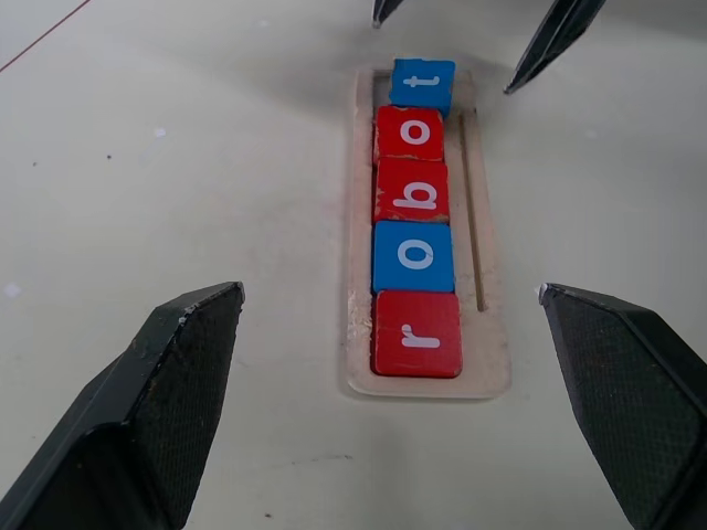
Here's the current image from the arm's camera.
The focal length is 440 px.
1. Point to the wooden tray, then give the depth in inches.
(486, 363), 6.3 inches
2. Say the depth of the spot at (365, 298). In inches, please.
6.6
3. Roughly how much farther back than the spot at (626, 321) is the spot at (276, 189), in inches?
4.7
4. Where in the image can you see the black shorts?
Not in the image
